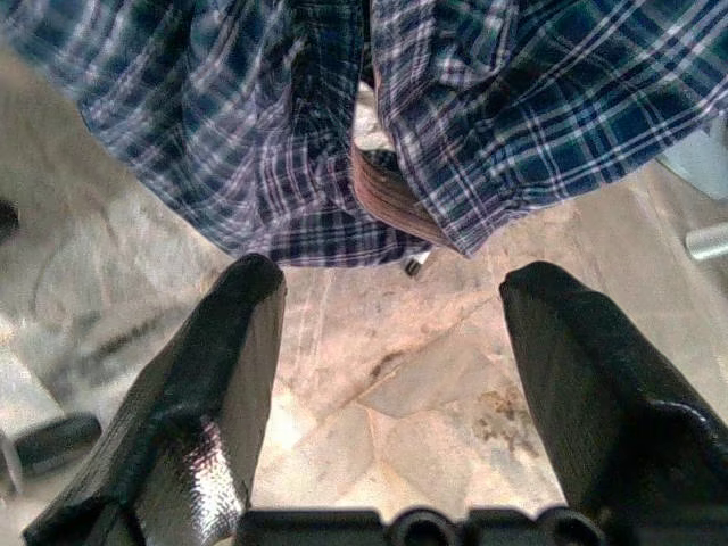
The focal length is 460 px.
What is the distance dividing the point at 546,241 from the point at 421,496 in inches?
24.27

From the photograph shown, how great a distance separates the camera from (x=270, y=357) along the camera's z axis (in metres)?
0.08

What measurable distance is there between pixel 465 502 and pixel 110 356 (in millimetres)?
679

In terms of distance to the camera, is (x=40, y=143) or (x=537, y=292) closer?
(x=537, y=292)

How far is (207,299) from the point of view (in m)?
0.08

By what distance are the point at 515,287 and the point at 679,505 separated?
0.153 feet

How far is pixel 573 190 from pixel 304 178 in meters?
0.12

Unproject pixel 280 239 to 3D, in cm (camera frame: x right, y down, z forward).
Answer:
(-4.9, -1.7, 27.2)

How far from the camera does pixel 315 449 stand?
801 mm

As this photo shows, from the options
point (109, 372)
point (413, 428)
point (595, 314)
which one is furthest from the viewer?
point (413, 428)

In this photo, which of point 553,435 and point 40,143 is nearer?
point 553,435

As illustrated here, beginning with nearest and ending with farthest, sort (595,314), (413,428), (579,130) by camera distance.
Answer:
1. (595,314)
2. (579,130)
3. (413,428)

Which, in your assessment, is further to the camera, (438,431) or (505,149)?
(438,431)

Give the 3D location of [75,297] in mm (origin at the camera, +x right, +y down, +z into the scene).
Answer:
(-449, 44, 715)

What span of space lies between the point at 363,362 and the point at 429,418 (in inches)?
6.64

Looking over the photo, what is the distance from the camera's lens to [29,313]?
0.69 metres

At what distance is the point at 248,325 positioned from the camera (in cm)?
7.0

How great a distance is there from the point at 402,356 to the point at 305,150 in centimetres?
71.0

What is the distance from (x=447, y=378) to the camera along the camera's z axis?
90.9cm

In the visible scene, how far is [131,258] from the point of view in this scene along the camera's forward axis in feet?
2.48

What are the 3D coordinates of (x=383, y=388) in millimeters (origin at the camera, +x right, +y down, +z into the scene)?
(36, 222, 861)

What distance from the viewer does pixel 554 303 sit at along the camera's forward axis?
8.1 centimetres

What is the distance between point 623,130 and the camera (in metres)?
0.17
